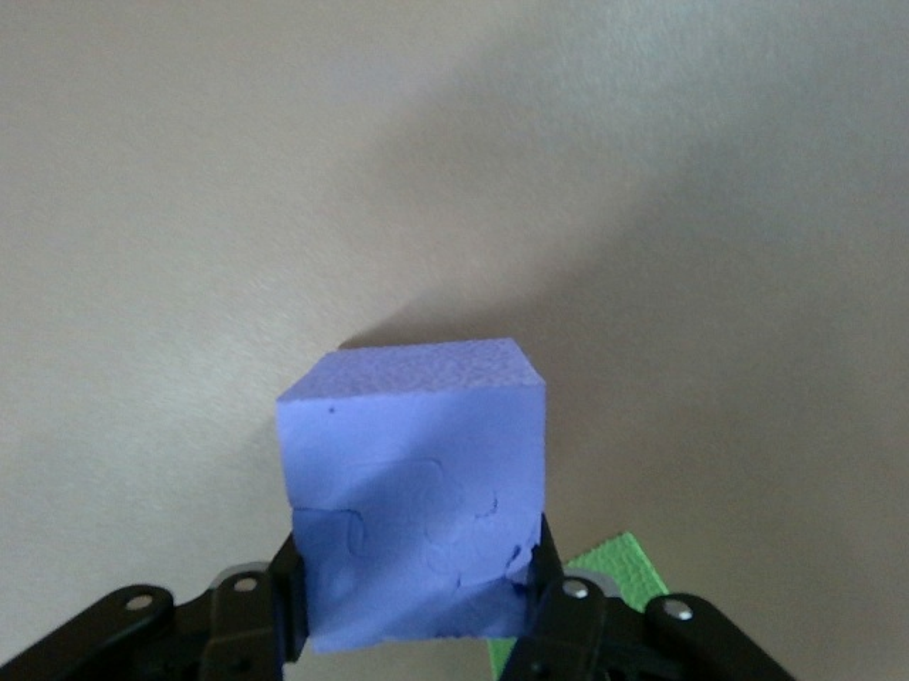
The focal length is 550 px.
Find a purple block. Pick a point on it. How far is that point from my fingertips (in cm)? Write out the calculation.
Where the fingertips would meet: pixel (424, 554), depth ≈ 16.4 cm
Purple block: pixel (412, 443), depth ≈ 12.1 cm
Forward = object depth − fingertip depth = 12.1 − 16.4 = -4.3 cm
Right of the fingertips ≈ 0.0 cm
Down from the fingertips ≈ -4.1 cm
Straight-line distance = √(forward² + right² + down²) = √((-4.3)² + 0.0² + (-4.1)²) = 5.9 cm
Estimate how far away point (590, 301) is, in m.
0.18
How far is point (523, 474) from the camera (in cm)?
12.3
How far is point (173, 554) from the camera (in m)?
0.20
